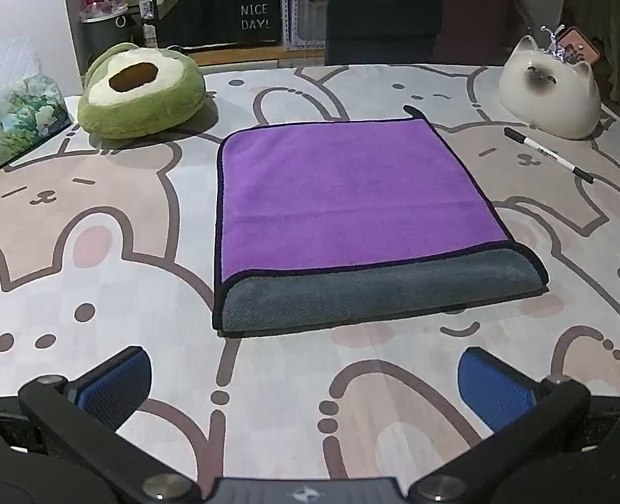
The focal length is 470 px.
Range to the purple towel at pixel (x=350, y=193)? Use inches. 19.2
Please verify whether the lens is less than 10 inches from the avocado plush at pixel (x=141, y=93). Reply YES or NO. NO.
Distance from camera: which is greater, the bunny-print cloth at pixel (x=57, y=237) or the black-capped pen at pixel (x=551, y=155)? black-capped pen
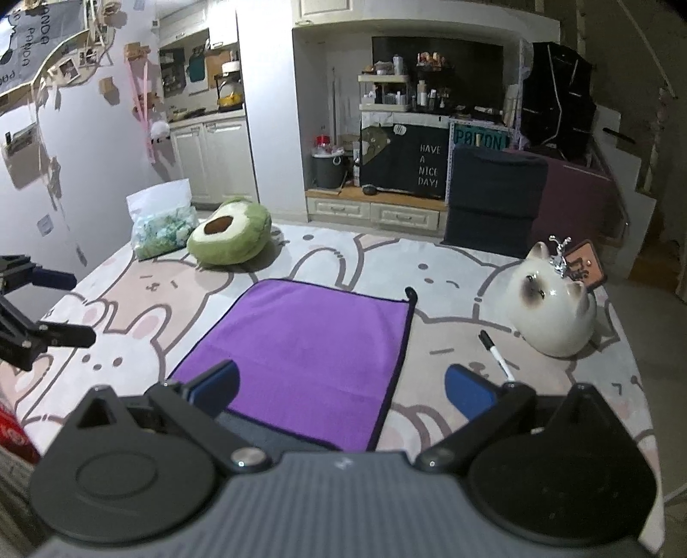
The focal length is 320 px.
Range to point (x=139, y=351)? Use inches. 17.2
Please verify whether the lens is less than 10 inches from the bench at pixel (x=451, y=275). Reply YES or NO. NO.
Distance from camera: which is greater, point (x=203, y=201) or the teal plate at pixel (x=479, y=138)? point (x=203, y=201)
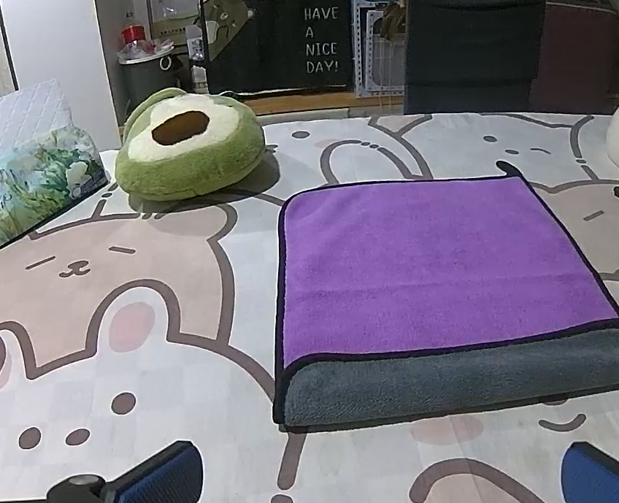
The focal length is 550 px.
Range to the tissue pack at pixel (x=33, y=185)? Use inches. 23.5
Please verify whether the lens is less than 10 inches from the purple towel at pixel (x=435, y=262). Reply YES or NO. NO.
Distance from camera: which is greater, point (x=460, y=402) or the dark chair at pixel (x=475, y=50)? dark chair at pixel (x=475, y=50)
